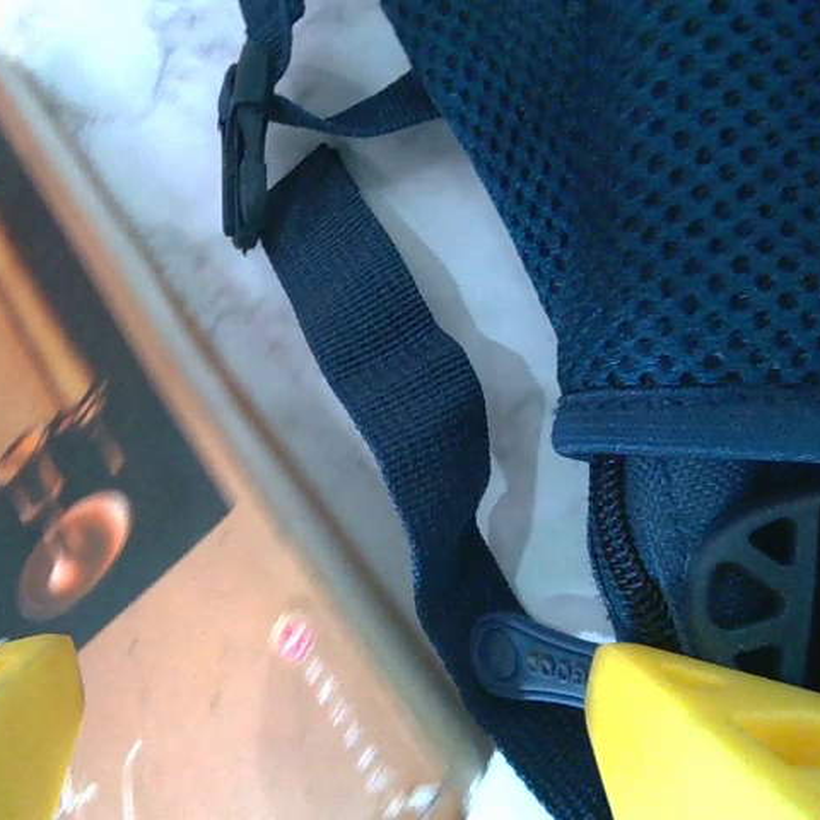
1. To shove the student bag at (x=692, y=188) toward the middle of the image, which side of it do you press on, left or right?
right
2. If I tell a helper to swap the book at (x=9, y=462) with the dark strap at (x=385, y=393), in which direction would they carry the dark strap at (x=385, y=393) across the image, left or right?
left
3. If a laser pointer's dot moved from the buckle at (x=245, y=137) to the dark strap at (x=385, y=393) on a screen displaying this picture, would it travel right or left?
right
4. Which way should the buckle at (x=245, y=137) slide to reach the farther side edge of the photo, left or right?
right
